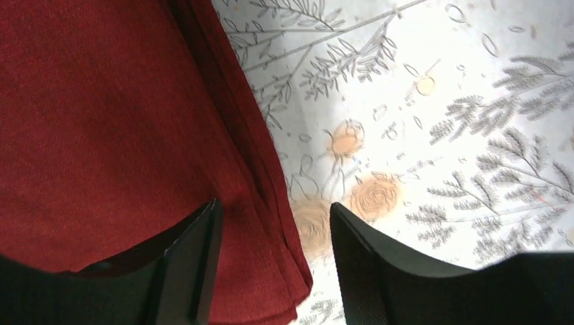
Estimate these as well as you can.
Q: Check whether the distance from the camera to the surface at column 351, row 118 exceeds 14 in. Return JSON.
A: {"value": false}
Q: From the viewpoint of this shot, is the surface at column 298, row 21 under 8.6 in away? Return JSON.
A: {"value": true}
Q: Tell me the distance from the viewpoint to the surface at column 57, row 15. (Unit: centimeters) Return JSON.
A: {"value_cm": 12.1}
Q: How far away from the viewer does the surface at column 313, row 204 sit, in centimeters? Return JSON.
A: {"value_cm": 17.5}
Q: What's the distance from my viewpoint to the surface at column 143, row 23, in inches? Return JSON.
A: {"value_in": 4.9}
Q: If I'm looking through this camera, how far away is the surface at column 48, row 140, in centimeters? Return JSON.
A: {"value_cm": 13.6}
